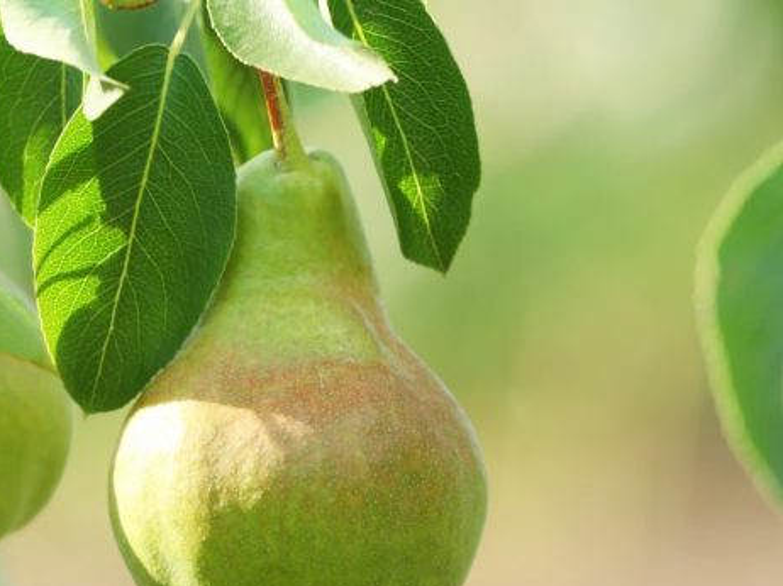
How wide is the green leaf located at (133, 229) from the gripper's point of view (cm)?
3.7 centimetres.
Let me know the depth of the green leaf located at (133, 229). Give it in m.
0.584 metres.
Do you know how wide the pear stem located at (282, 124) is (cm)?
0.5 centimetres.
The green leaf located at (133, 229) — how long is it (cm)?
7.0 centimetres.
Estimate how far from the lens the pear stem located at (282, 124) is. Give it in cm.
61.4 centimetres.
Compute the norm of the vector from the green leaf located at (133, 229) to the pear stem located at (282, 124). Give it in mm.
48 millimetres.
